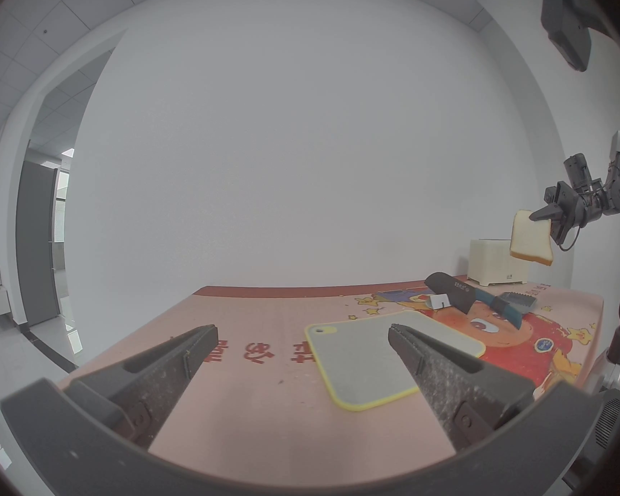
Note to self: check how much farther pixel column 209, row 246 is from the camera than pixel column 359, row 322. Answer in a sentence.
The range offset of pixel column 209, row 246 beyond pixel column 359, row 322 is 21.7 cm.
Give me the range from the camera to pixel column 351, row 111. Answer in a sentence.
By my estimate, pixel column 351, row 111 is 60.1 cm from the camera.
In three-dimensional space, how far apart are pixel column 365, row 286 and pixel column 378, row 317? Answer in a sentence.
The direct distance between pixel column 365, row 286 and pixel column 378, row 317 works out to 25.8 cm.
Where along the depth axis is pixel column 365, row 286, counting from the camera? Answer in a sentence.
Looking through the camera, pixel column 365, row 286 is about 62.8 cm away.
What depth would a depth sensor at the camera report for pixel column 378, row 317? Answer in a sentence.
In camera coordinates, pixel column 378, row 317 has a depth of 37.4 cm.
How much distance separates the camera from pixel column 371, row 392? Answer in a sentence.
The z-distance from the camera to pixel column 371, row 392 is 17.5 cm.
Camera distance of pixel column 329, row 328? Answer in a sentence.
Looking through the camera, pixel column 329, row 328 is about 33.4 cm away.
Distance from pixel column 371, row 392 to pixel column 329, row 328? Answer in a sentence.
Measured in 3D, the distance from pixel column 329, row 328 to pixel column 371, row 392 is 16.3 cm.
